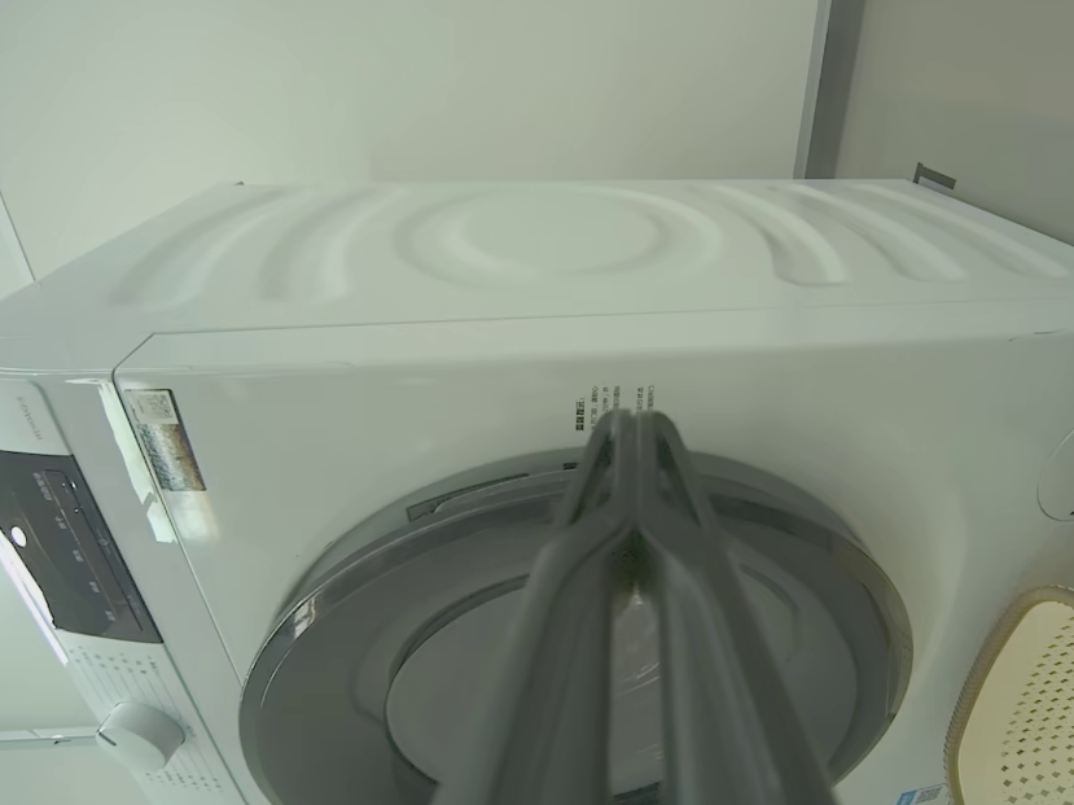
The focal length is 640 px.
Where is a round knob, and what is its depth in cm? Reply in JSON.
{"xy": [143, 736], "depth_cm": 38.8}
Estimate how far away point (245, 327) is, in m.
0.33
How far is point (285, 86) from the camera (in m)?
0.75
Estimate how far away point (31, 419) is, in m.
0.30
